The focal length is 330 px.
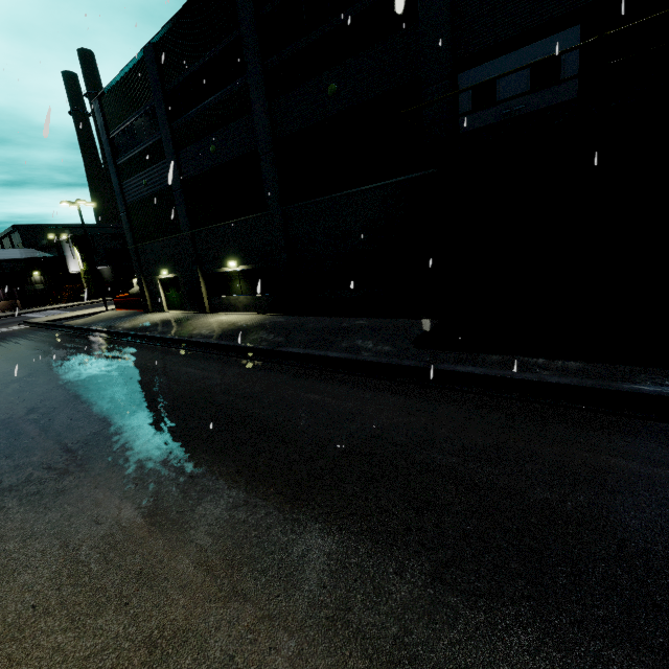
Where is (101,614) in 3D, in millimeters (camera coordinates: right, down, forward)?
(-2102, 2527, 3023)

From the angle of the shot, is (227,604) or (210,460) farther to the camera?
(210,460)

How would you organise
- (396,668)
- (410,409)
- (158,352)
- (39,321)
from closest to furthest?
(396,668) < (410,409) < (158,352) < (39,321)

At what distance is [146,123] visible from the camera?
822 inches

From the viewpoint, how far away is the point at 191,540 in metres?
3.72

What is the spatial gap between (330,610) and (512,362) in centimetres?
701

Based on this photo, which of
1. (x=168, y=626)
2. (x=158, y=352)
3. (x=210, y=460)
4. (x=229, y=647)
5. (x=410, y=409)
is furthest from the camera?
(x=158, y=352)

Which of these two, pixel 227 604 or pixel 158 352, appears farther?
pixel 158 352

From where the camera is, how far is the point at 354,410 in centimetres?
634

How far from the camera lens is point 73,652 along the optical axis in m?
2.73

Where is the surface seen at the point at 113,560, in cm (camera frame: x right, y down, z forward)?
(-237, 242, 358)

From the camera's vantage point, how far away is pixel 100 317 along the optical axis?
28266 mm

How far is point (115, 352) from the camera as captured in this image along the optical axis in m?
13.8

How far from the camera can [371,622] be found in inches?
106

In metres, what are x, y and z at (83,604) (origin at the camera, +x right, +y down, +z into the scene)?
(-2.36, 2.53, 3.13)

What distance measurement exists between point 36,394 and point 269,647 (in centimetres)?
1064

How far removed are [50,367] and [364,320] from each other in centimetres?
1214

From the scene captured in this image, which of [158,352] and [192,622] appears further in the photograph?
[158,352]

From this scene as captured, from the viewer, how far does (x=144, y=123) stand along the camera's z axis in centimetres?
2103

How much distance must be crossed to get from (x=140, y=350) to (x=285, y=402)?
9.60 m

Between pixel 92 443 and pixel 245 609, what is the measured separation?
5.02 meters

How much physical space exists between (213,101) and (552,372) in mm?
19033

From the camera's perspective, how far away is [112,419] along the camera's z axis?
23.7ft
